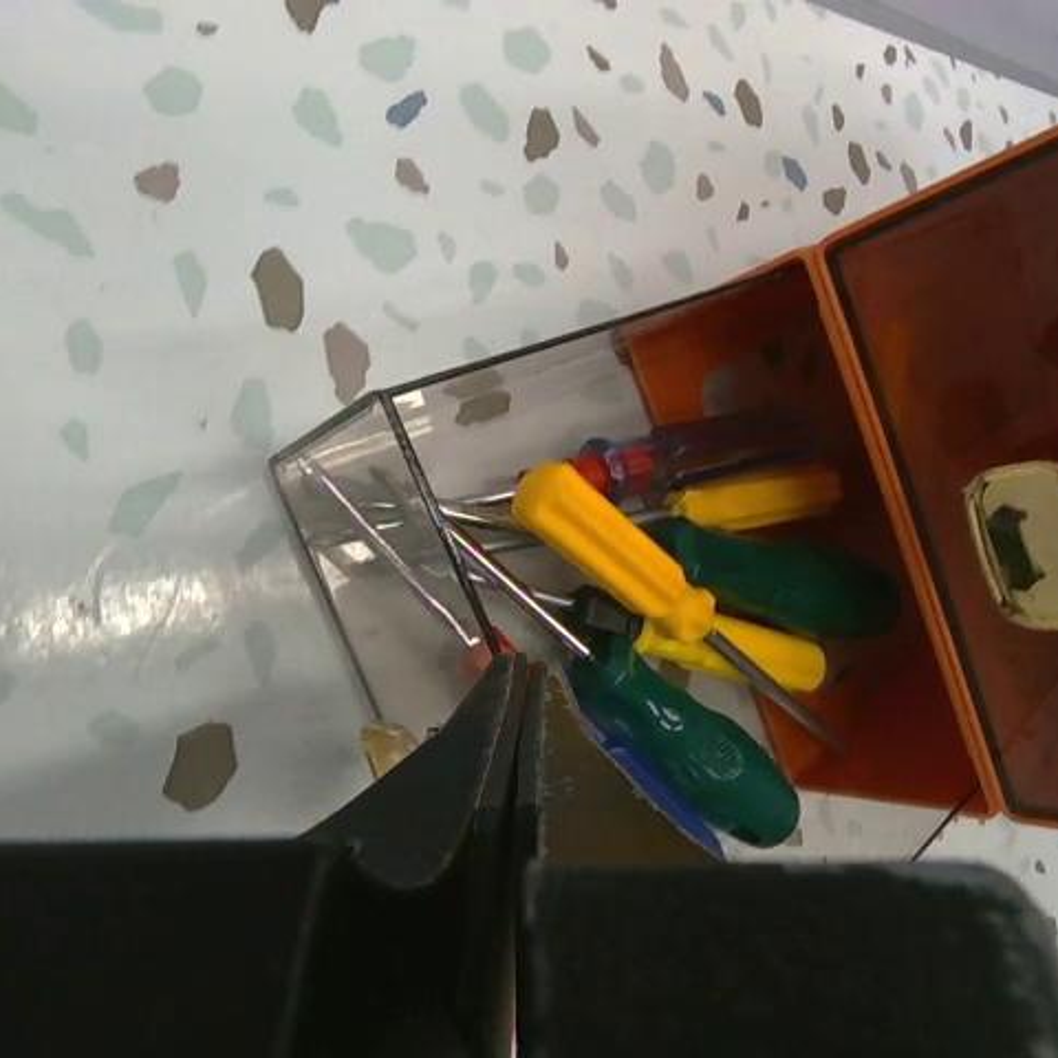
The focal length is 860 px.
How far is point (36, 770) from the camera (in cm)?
16.7
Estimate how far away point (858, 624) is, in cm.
27.7
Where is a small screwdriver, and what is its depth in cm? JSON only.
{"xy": [574, 519], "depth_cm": 19.8}
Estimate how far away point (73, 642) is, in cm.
17.3
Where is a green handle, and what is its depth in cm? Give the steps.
Location: (697, 748)
Edge pixels: (662, 770), (713, 712)
Size in the image = sqrt((713 - 662)**2 + (770 - 712)**2) = 77 px
Actual size ~ 2.2 cm
Distance = focal length * actual size / size in the image = 860 * 2.2 / 77 = 24.6 cm
